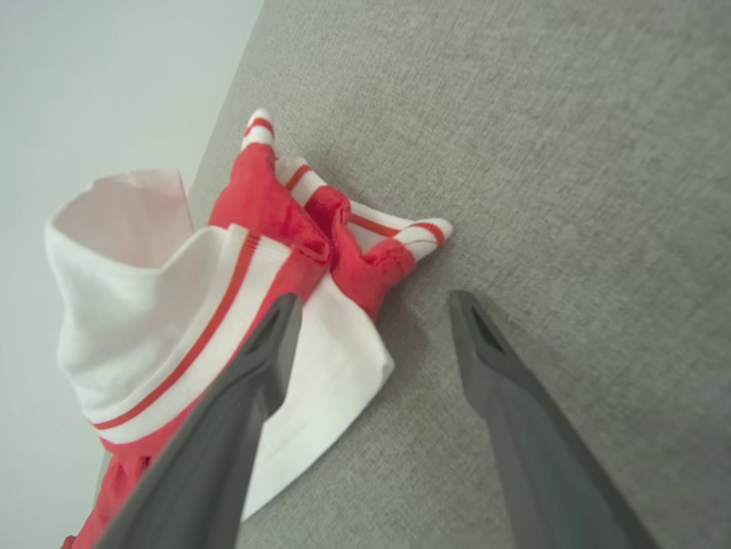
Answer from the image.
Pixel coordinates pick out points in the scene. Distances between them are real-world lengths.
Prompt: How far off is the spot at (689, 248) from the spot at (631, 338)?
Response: Estimated: 0.022 metres.

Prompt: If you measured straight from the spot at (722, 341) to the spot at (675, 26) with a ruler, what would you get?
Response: Around 0.068 metres.

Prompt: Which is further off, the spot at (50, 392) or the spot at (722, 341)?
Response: The spot at (50, 392) is more distant.

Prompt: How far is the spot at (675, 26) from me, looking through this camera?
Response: I'd say 0.079 metres.

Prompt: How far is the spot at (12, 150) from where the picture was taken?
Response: I'd say 0.455 metres.

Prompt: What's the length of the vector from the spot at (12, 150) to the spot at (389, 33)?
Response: The distance is about 0.554 metres.

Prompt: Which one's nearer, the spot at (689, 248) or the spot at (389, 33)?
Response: The spot at (689, 248) is nearer the lens.

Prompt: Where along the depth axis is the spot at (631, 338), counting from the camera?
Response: The depth is 0.083 metres.

